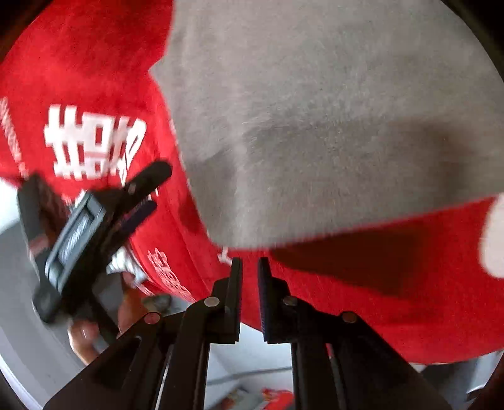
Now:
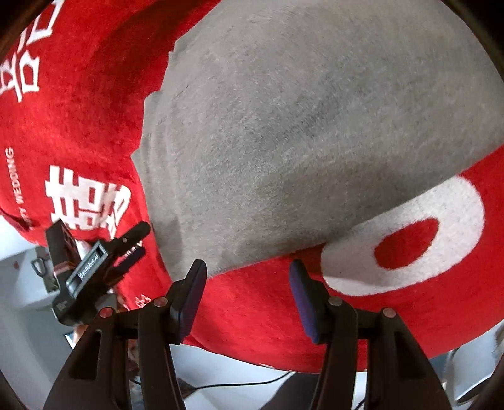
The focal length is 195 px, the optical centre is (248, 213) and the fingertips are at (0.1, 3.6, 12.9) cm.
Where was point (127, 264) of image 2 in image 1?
[133, 223]
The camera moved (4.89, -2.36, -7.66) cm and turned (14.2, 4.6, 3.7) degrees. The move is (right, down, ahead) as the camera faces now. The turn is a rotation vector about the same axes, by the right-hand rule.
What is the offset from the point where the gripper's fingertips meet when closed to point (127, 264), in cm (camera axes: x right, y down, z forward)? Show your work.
In image 1: (133, 223)
Lens distortion: too large to triangulate
Estimated depth: about 23.6 cm
Right of the camera: about -17.5 cm
Down from the camera: about 7.3 cm
From the fingertips = (right, down, depth) - fingertips = (-17.5, 7.3, 23.6) - (0.1, 3.6, 12.9) = (-17.6, 3.7, 10.7) cm
Between the fingers? no
